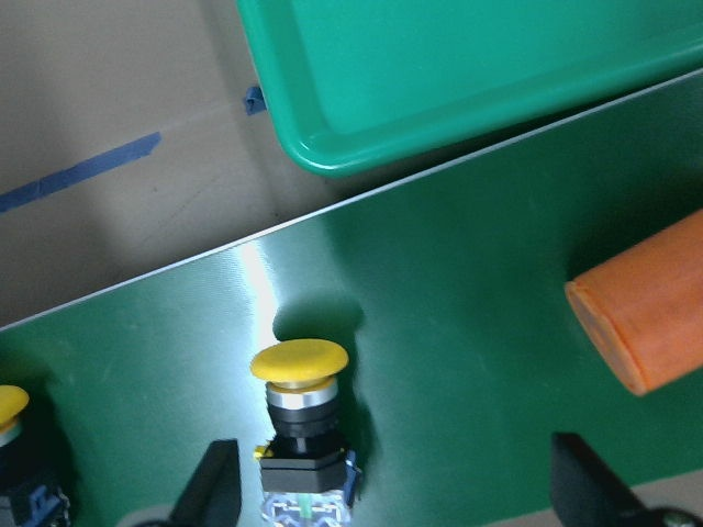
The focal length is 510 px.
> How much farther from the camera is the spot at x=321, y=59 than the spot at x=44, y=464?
Around 4.3 cm
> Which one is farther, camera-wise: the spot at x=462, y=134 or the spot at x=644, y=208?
The spot at x=462, y=134
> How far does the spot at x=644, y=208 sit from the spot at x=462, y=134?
Around 8.5 cm
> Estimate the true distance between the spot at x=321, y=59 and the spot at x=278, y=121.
Around 4.3 cm
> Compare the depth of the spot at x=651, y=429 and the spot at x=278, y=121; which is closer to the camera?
The spot at x=651, y=429
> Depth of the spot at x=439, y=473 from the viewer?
Around 21.5 cm
